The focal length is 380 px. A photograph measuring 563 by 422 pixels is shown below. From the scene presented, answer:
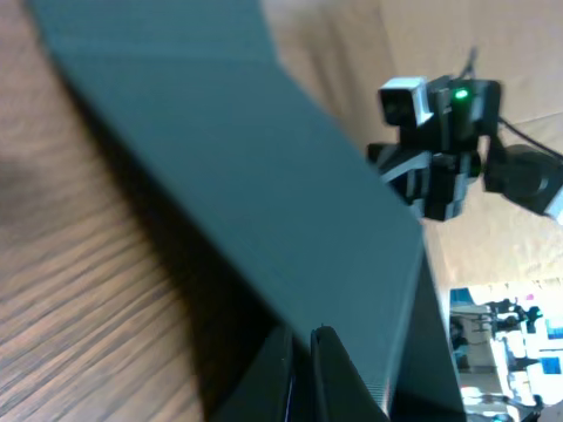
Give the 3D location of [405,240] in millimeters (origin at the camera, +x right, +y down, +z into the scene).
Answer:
(82, 20, 248)

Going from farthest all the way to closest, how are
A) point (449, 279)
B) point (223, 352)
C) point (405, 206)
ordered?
point (449, 279), point (405, 206), point (223, 352)

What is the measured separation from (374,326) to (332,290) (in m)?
0.03

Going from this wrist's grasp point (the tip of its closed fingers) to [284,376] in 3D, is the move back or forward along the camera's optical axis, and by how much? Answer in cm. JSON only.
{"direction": "back", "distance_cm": 2.7}

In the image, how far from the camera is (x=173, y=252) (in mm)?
180

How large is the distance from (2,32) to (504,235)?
103.6 centimetres

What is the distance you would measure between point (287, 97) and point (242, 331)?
0.527 feet

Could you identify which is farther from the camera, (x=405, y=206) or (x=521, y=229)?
(x=521, y=229)

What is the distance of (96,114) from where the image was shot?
0.16 m

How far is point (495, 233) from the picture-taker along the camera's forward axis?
93.2cm

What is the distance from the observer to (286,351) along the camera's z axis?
0.258 feet

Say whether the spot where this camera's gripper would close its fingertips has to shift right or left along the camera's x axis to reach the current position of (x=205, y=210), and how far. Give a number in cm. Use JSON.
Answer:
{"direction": "left", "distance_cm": 3.3}

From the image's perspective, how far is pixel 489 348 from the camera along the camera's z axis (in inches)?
90.32

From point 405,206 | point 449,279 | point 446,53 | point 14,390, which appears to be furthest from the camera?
point 449,279

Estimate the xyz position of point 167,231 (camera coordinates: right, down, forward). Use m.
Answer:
(-0.052, 0.009, 0.179)

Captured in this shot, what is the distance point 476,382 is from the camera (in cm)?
239.3

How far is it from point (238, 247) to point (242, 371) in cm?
9.5

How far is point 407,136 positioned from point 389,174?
0.191ft

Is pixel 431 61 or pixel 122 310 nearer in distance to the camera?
pixel 122 310

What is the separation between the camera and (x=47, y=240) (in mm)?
133

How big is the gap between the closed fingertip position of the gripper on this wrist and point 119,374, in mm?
86

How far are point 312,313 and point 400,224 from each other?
0.14 m

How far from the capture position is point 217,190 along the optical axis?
0.15 metres

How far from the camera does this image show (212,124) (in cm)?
18.4

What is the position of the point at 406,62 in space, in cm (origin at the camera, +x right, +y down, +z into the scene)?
(29.5, -35.0, 87.9)

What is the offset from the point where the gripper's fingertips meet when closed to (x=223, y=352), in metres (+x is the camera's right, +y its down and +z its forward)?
(-0.034, 0.038, 0.099)
